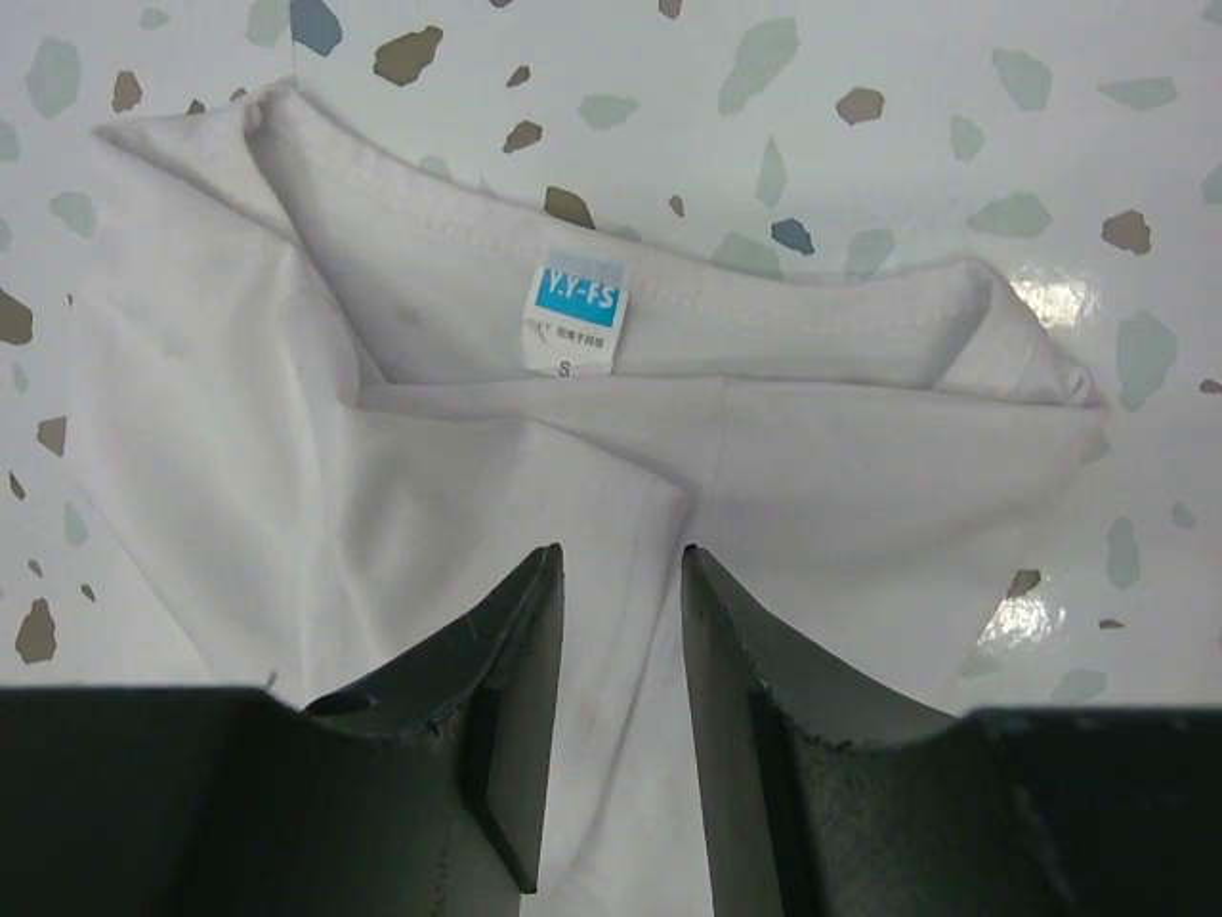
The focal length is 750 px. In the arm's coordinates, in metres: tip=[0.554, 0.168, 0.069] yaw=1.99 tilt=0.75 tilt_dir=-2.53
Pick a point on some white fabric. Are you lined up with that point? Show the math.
White fabric: pixel (319, 447)
Spot straight below the gripper: (652, 513)
Offset right in the picture ≈ -0.080 m
Offset up in the picture ≈ 0.017 m
Picture right, in the arm's axes = (cos(yaw), sin(yaw)) = (cos(1.99), sin(1.99)) = (-0.407, 0.913)
Picture up, in the arm's axes = (-sin(yaw), cos(yaw)) = (-0.913, -0.407)
Move = offset right × picture right + offset up × picture up = -0.080 × (-0.407, 0.913) + 0.017 × (-0.913, -0.407) = (0.017, -0.080) m
Goal = tip + move = (0.554, 0.168) + (0.017, -0.080) = (0.571, 0.088) m
Length of the move = √(0.017² + (-0.080)²) = 0.082 m
Lined up (within 0.02 m)? 0.082 ≥ 0.02, so no
